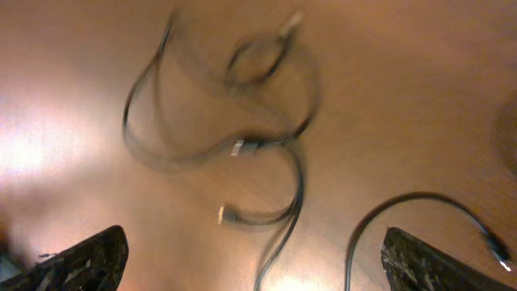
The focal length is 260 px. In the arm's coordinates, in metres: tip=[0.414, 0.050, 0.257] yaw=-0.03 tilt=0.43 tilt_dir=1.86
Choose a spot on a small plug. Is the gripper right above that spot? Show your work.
Small plug: pixel (496, 245)
Where the gripper would land: (284, 167)
Offset right in the image ≈ 0.264 m
Offset up in the image ≈ -0.091 m
Image right, in the arm's axes = (cos(yaw), sin(yaw)) = (cos(-0.03), sin(-0.03)) = (1.000, -0.030)
Image up, in the arm's axes = (-sin(yaw), cos(yaw)) = (0.030, 1.000)
Move = offset right × image right + offset up × image up = 0.264 × (1.000, -0.030) + (-0.091) × (0.030, 1.000) = (0.261, -0.099) m
Target = tip + move = (0.414, 0.050) + (0.261, -0.099) = (0.675, -0.049) m
Distance to move = √(0.261² + (-0.099)²) = 0.279 m
Lined up (within 0.02 m)? 0.279 ≥ 0.02, so no
